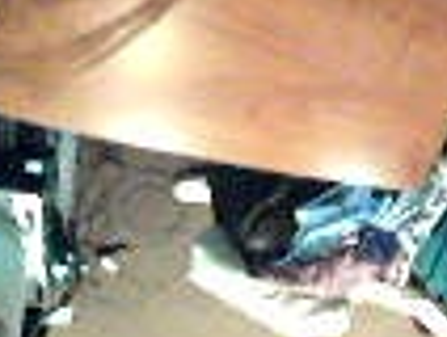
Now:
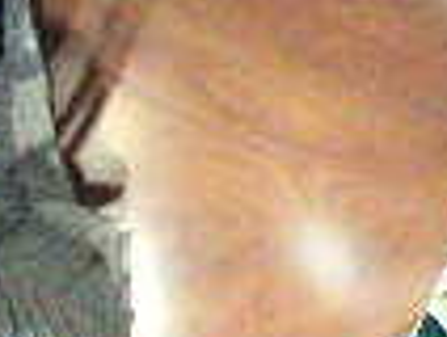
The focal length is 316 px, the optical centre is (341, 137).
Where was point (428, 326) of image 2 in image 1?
out of view
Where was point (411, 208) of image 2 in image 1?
out of view
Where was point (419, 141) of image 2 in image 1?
out of view
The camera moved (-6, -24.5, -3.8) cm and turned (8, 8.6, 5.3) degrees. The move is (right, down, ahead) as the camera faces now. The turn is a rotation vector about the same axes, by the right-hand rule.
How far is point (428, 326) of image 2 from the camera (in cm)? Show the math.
Same point in image 1: out of view, so can't triangulate
Depth by eye ≈ 85.5 cm
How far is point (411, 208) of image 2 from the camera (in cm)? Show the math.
Same point in image 1: out of view, so can't triangulate
Depth by eye ≈ 35.5 cm
